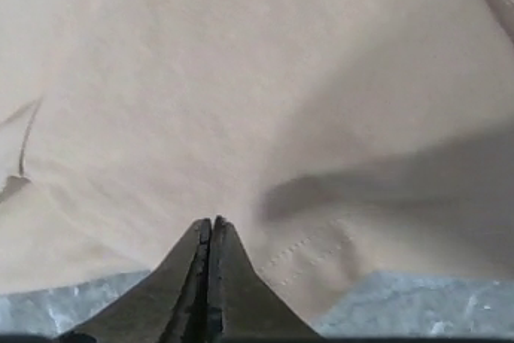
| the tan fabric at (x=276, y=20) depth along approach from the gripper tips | 1.9 in. |
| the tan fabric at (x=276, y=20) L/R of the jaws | Right. |
